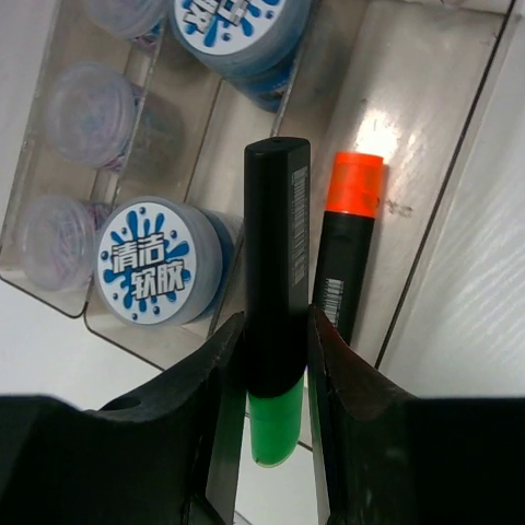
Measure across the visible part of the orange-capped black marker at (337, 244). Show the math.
Actual size ~ 2.6 cm
Edges: (319, 242), (369, 250)
Apparent size = sqrt((369 - 319)**2 + (250 - 242)**2) = 51 px
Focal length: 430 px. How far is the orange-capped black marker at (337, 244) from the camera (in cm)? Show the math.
Depth = focal length * actual size / apparent size = 430 * 2.6 / 51 = 21.9 cm
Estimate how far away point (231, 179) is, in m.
0.271
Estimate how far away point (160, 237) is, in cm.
20.1
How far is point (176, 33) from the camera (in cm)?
20.4
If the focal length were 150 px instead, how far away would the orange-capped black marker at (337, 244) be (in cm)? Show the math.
Depth = focal length * actual size / apparent size = 150 * 2.6 / 51 = 7.6 cm
